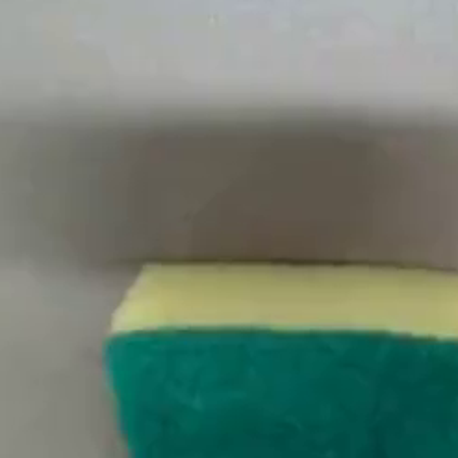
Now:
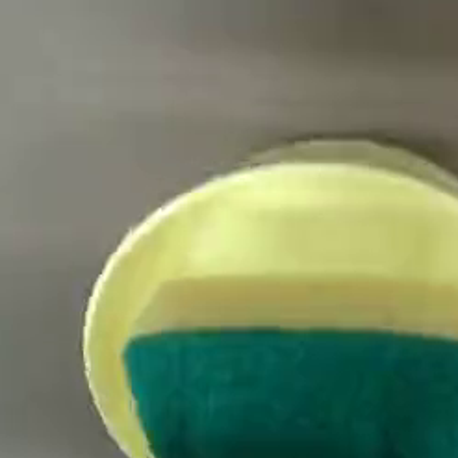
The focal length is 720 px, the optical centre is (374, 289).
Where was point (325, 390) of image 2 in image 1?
moved
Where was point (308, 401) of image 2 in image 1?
moved
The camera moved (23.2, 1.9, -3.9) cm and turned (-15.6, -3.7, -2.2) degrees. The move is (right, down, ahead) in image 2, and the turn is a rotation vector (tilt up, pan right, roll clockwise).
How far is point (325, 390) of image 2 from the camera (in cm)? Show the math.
Match in image 1: it moved, so can't triangulate
Estimated depth: about 11.9 cm
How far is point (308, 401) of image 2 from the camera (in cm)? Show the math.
Match in image 1: it moved, so can't triangulate
Estimated depth: about 11.9 cm
